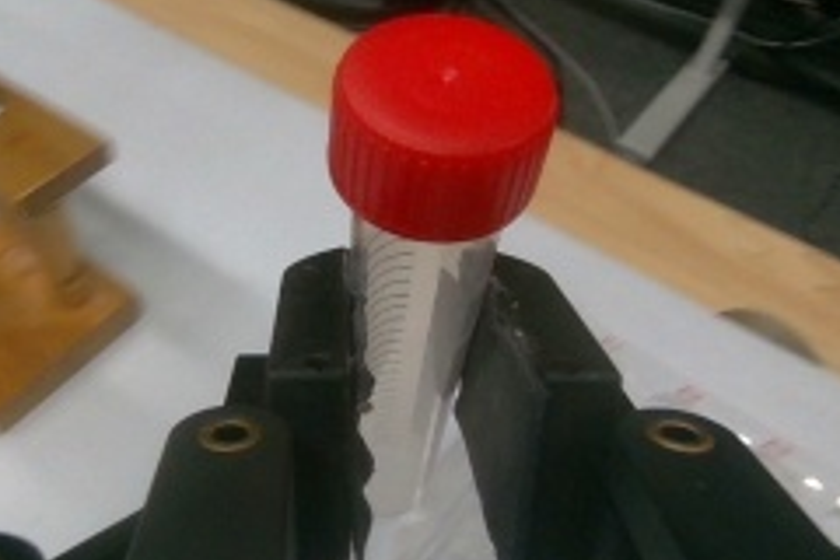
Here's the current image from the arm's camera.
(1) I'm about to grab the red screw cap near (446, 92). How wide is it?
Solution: roughly 1.6 centimetres
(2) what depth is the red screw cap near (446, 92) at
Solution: roughly 5.6 centimetres
